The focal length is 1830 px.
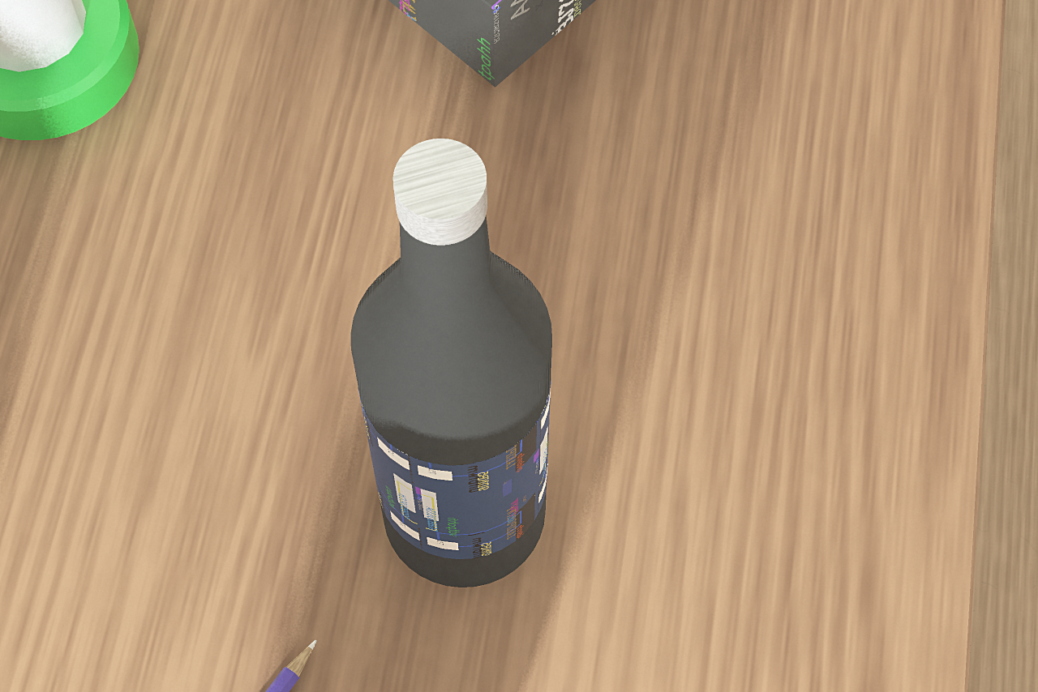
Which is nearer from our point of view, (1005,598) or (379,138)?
(379,138)

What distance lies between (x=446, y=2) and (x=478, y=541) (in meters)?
0.297

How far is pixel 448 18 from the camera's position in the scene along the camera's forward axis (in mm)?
941

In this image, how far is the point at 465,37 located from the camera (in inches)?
37.10

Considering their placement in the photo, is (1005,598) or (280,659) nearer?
(280,659)

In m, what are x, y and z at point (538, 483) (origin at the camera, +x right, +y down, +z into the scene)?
(0.008, 0.058, 0.777)

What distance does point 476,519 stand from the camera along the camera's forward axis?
2.495 ft

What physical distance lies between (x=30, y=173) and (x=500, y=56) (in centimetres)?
24.8

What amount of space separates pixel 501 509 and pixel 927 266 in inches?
11.06

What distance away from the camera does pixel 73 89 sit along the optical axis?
3.010 feet

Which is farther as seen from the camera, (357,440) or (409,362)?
(357,440)

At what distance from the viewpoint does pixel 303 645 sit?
32.60 inches

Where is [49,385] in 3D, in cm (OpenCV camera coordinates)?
(-22.7, 1.9, 88.4)

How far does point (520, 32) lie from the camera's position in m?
0.936

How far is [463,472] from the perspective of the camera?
2.334 feet

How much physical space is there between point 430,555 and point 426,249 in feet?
0.795

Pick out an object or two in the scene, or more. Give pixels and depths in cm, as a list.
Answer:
- bottle (454, 380): 65.7 cm

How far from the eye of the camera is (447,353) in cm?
64.8
